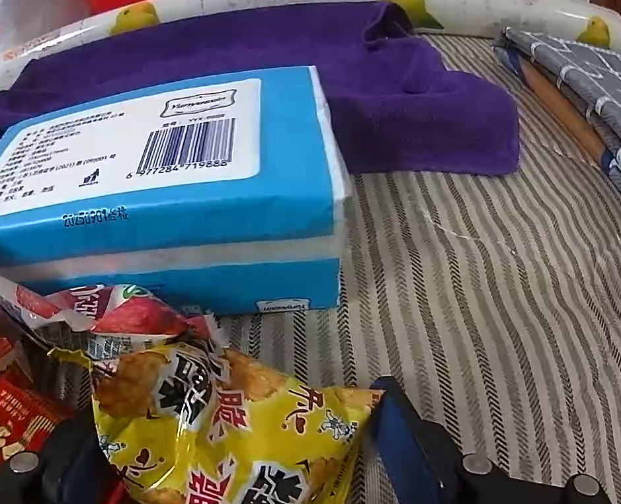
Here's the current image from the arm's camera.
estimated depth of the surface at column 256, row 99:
13.8 centimeters
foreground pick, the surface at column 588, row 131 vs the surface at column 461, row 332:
the surface at column 461, row 332
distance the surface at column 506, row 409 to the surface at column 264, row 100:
13.6 centimeters
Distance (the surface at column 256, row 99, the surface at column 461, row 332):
11.1 centimeters
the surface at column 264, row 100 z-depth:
13.8 centimeters
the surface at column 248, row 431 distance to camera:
8.4 centimeters
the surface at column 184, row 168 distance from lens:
11.5 centimeters
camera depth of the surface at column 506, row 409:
12.0 centimeters
